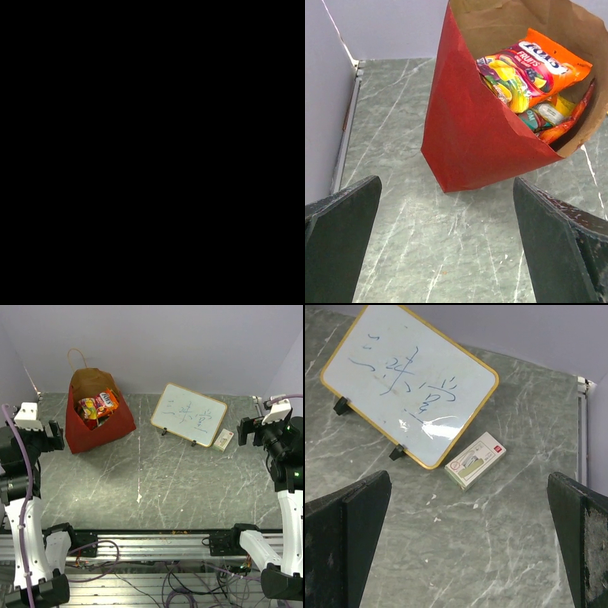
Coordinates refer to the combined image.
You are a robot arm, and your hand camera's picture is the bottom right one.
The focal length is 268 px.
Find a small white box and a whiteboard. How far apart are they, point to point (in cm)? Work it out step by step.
Small white box: at (475, 460), depth ≈ 48.7 cm
Whiteboard: at (409, 377), depth ≈ 48.7 cm
Offset in the image plane ≈ 19.3 cm
Depth offset = 48.7 - 48.7 = 0.0 cm
Distance = √(offset in the image plane² + depth offset²) = √(19.3² + 0.0²) = 19.3 cm
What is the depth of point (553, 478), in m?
0.14
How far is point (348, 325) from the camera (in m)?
0.63
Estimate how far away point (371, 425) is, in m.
0.53
